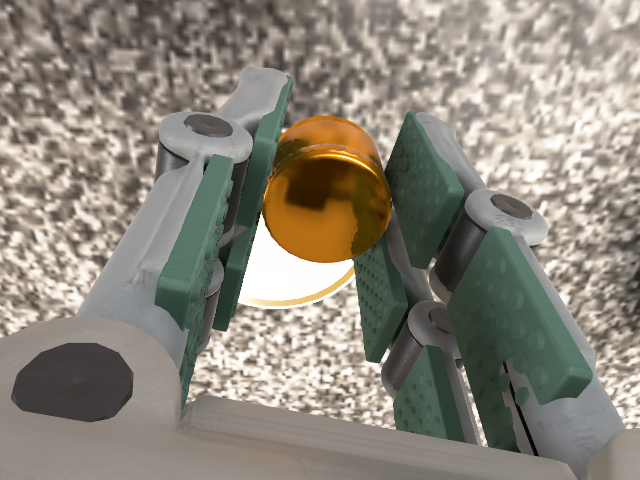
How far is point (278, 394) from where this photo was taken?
448mm

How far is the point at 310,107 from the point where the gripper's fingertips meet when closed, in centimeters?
19.3

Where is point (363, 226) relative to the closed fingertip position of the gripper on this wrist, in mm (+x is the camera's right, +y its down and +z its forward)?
(10, 5, -1)

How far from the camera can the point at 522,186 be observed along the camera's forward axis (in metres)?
0.337

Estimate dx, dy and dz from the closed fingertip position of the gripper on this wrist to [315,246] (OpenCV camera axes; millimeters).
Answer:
(-3, 11, 2)

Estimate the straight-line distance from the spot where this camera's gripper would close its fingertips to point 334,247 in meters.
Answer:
0.012

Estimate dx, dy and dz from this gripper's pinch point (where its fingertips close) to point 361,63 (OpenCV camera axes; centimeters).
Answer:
(2.3, -9.6, 16.4)

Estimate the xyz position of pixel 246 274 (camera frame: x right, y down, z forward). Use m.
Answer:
(-0.054, 0.025, 0.363)

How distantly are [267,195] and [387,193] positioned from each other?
30mm

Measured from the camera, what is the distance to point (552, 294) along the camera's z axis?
72mm

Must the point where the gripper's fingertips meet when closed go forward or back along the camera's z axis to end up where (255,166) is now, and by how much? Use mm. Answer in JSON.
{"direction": "back", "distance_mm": 36}

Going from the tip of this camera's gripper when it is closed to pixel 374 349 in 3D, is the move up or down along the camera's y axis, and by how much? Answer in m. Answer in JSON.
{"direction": "down", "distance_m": 0.035}

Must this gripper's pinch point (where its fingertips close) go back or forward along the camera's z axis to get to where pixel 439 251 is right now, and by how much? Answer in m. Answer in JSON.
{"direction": "back", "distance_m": 0.019}

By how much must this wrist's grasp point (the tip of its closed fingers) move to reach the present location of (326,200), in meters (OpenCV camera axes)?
(0.000, -0.001, -0.005)

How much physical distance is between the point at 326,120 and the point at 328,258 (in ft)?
0.124

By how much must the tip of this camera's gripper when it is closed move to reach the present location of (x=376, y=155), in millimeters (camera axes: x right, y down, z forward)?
(14, -14, 4)

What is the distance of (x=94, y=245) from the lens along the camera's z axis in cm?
36.1

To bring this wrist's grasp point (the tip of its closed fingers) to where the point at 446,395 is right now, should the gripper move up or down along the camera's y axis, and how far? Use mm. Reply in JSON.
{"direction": "down", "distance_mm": 38}

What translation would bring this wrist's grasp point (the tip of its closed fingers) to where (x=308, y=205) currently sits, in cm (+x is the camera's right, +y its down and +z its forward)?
(-0.4, 0.0, -0.4)
